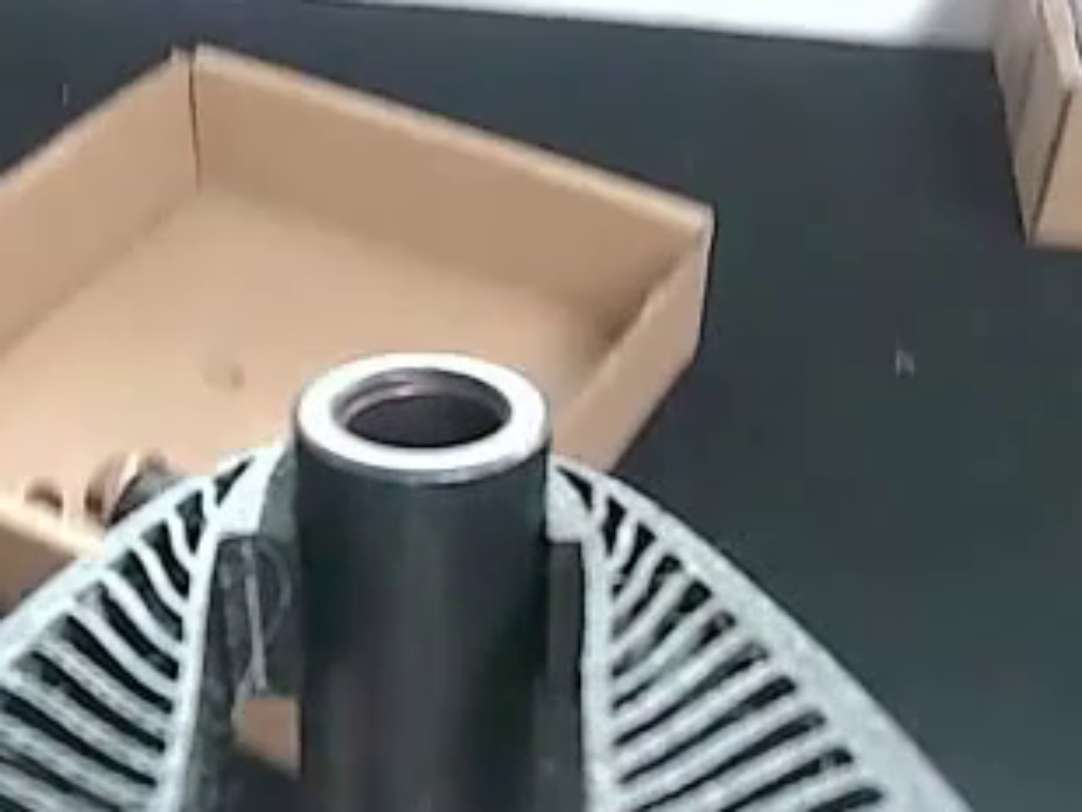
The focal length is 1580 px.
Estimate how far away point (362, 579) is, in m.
0.12
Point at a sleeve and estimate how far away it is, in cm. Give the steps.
Location: (418, 638)
Opposite edges: (302, 616), (544, 616)
Span in pixels = 544 - 302 = 242 px
True span ≈ 1.9 cm
Depth = focal length × true span / span in pixels = 1580 × 1.9 / 242 = 12.4 cm
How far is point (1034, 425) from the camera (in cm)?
39.0
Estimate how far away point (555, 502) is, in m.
0.12
